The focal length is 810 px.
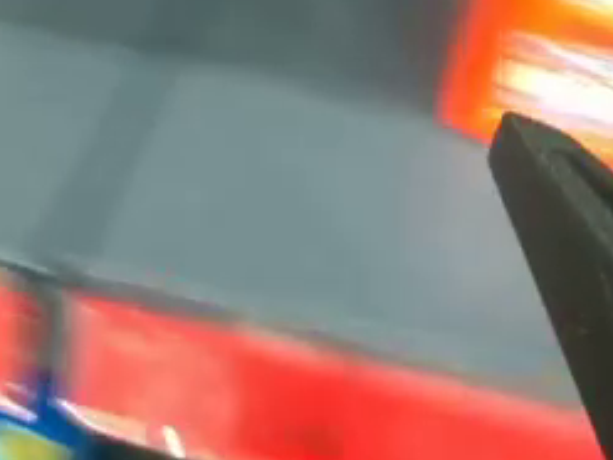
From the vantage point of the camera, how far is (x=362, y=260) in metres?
0.275

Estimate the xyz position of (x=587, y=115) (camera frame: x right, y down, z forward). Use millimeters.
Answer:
(101, -43, 322)

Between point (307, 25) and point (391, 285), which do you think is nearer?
point (391, 285)

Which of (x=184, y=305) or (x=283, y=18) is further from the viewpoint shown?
(x=283, y=18)

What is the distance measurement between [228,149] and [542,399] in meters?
0.130

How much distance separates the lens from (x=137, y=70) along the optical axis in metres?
0.325

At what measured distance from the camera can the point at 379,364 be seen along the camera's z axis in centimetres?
26.2

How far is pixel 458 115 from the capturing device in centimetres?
32.8

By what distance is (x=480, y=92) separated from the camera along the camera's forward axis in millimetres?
321

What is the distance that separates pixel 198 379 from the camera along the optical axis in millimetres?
271

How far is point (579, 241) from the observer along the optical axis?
0.112m

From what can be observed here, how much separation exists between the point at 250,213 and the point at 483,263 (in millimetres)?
77

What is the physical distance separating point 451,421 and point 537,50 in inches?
5.25

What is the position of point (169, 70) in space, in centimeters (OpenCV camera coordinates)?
(-5.6, -6.6, 32.8)

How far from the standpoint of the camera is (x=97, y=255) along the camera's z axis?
25.9cm

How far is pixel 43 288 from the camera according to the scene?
0.846 feet

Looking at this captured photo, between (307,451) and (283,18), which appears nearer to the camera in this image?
(307,451)

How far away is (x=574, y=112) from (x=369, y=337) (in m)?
0.127

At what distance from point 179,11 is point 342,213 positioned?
13.3 cm

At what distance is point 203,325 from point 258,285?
0.070 feet

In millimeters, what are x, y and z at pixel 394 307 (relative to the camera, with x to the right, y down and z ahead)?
(26, 24, 265)
